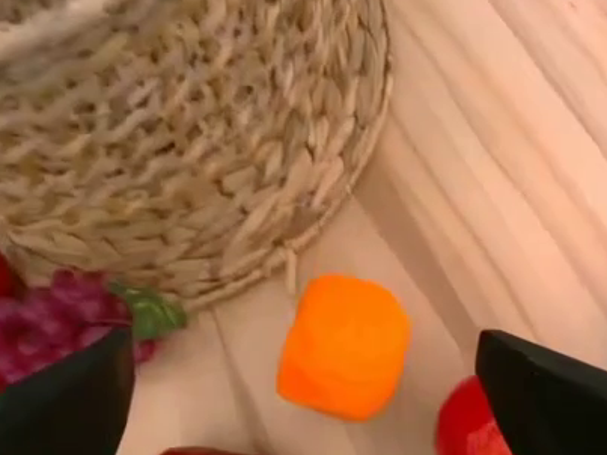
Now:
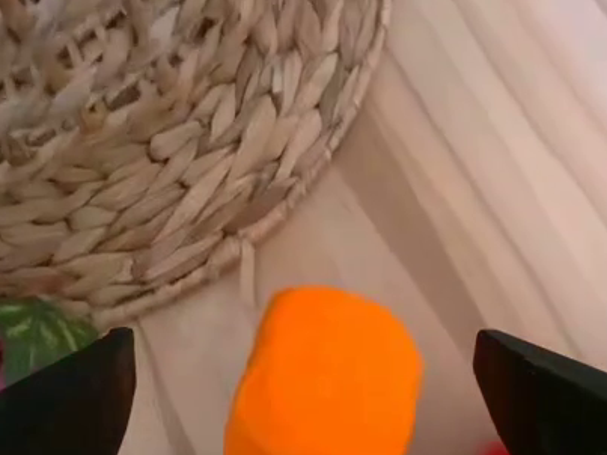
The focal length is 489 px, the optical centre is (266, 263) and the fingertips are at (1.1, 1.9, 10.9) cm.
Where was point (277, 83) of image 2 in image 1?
[312, 138]
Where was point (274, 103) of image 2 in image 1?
[310, 153]
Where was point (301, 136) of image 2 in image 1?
[329, 175]
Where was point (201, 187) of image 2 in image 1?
[257, 212]
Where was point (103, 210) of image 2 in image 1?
[188, 229]
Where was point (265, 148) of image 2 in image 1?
[303, 184]
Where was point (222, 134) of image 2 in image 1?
[272, 175]
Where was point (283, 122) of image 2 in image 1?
[317, 166]
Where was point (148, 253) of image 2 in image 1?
[220, 259]
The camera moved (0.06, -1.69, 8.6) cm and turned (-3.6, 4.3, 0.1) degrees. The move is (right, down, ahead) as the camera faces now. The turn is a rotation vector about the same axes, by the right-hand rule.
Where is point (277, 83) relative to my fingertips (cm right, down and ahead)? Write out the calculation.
Same point in image 1: (312, 138)
Lens distortion: small, but there's too little parallax to triangulate reliably
Depth ≈ 22.3 cm
Right of the camera = (x - centre x) × depth / focal length = (277 - 266) × 22.3 / 489 = 0.5 cm
Down from the camera = (y - centre y) × depth / focal length = (83 - 263) × 22.3 / 489 = -8.2 cm
From the fingertips = (right, down, depth) - fingertips = (0.5, -8.2, 22.3) - (1.1, 1.9, 10.9) = (-0.6, -10.1, 11.4) cm
Would closing now pinch that exact spot? no
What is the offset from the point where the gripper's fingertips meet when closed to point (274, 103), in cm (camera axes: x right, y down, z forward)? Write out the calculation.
Same point in image 1: (310, 153)
Lens distortion: small
Corrected for the turn = (310, 153) rotated by (3.6, -4.3, -0.1) degrees = (273, 121)
Shift in y = 121 - 103 = 18 px
Pixels from centre = 121 - 263 = -142 px
Depth = (focal length × move down - pixels from centre × move ahead) / shift = (489 × (-1.69) - (-142) × 8.6) / 18 = (-826.41 - (-1221.2)) / 18 = 394.79 / 18 = 21.9 cm
Right of the camera = (x - centre x) × depth / focal length = (274 - 266) × 21.9 / 489 = 0.4 cm
Down from the camera = (y - centre y) × depth / focal length = (103 - 263) × 21.9 / 489 = -7.2 cm
From the fingertips = (right, down, depth) - fingertips = (0.4, -7.2, 21.9) - (1.1, 1.9, 10.9) = (-0.7, -9.1, 11.0) cm
Would closing now pinch that exact spot? no
